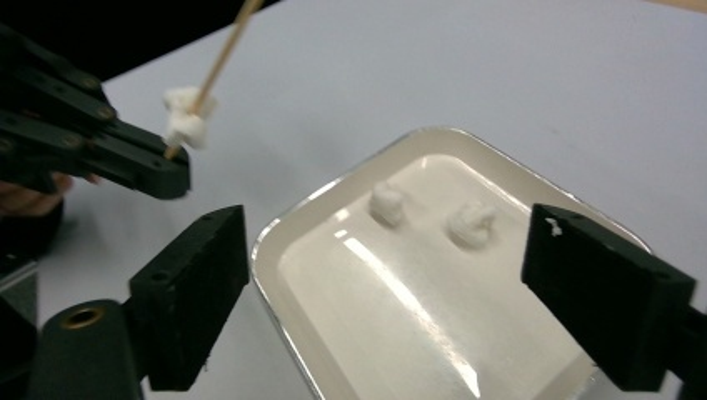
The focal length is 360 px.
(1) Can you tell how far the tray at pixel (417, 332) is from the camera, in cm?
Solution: 16.7 cm from the camera.
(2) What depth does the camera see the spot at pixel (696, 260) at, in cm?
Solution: Around 16.5 cm.
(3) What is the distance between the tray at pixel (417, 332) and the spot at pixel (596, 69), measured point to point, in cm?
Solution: It's about 23.2 cm.
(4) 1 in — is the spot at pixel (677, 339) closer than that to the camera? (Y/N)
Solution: N.
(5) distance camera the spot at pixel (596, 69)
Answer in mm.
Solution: It's 259 mm away.
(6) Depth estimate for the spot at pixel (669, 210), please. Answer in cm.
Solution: About 18.2 cm.
